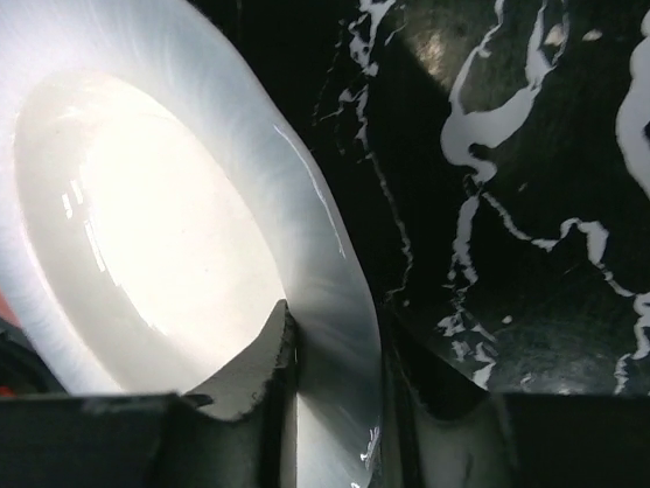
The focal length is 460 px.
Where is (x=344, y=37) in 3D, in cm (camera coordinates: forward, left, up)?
(12.3, -0.5, 5.5)

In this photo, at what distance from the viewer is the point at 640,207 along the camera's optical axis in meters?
0.099

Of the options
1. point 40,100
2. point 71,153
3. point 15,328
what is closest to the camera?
point 40,100

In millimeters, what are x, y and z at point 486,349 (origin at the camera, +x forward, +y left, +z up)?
(136, -49, -32)

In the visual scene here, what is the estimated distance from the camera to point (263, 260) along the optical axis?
6.53 inches

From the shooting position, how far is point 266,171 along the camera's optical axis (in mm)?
116

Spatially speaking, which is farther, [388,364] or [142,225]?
[142,225]

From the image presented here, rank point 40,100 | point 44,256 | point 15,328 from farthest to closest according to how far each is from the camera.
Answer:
point 15,328
point 44,256
point 40,100

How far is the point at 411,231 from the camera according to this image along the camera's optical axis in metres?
0.135

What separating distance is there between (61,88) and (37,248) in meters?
0.086

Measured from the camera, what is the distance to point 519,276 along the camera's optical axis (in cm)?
12.1

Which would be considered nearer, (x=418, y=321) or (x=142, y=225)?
(x=418, y=321)

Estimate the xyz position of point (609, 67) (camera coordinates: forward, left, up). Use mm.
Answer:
(93, -60, 37)

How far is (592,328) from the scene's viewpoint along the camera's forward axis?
0.380 feet

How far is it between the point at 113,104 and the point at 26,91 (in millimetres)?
31

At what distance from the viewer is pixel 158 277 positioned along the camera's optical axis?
0.666 ft

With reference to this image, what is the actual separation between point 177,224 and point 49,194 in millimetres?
63

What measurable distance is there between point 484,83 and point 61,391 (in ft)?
1.331

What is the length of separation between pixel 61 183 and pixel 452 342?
16.9 cm

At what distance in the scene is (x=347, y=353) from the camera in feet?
0.403

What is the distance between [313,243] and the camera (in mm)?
116

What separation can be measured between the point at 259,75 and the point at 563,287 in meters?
0.108

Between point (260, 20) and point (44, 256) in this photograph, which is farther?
point (44, 256)
